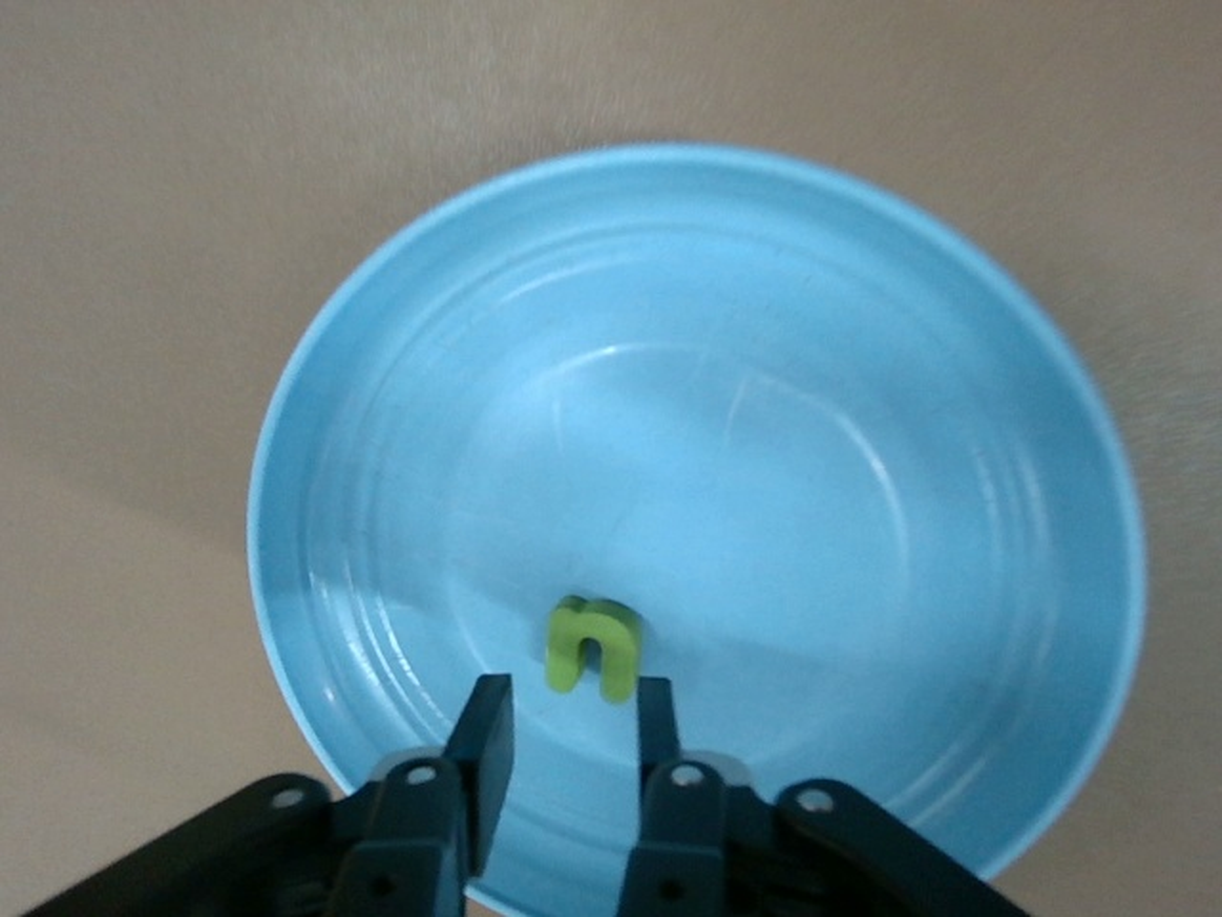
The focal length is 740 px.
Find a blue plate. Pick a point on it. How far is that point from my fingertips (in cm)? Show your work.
Where the fingertips would meet: pixel (570, 746), depth ≈ 16.4 cm
Blue plate: pixel (917, 575), depth ≈ 17.4 cm
Ahead = object depth - fingertip depth = 17.4 - 16.4 = 1.0 cm
Right of the fingertips ≈ 8.1 cm
Down from the fingertips ≈ -3.6 cm
Total distance = sqrt(ahead^2 + right^2 + down^2) = sqrt(1.0^2 + 8.1^2 + (-3.6)^2) = 8.9 cm
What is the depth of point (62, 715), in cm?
24.0
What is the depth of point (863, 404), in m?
0.165
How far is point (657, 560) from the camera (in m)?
0.185
